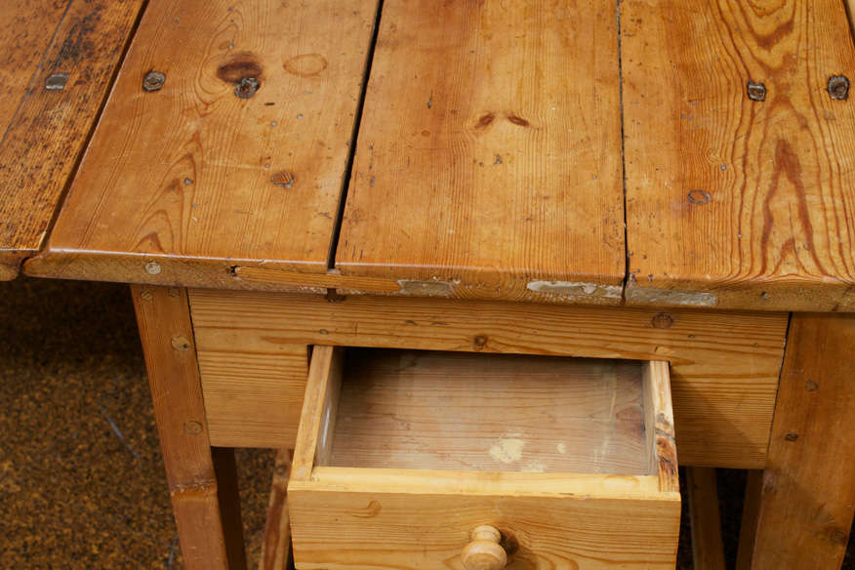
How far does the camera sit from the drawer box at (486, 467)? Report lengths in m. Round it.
1.2

